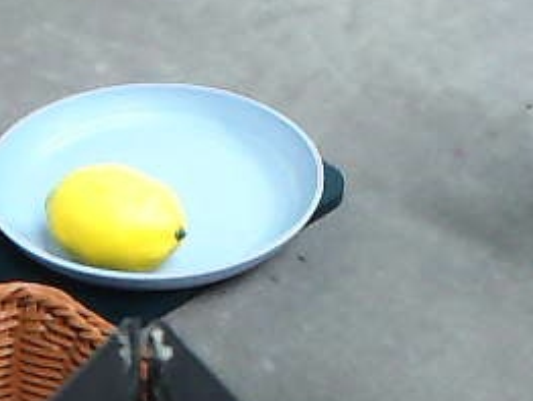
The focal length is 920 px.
**Question:** If only the left half of the picture were kept, would the lemon at <116, 216> be cropped out?
A) no B) yes
**Answer:** A

**Question:** Suppose the lemon at <116, 216> gets nudged to the left in the picture; would it end up more centred?
A) no B) yes
**Answer:** A

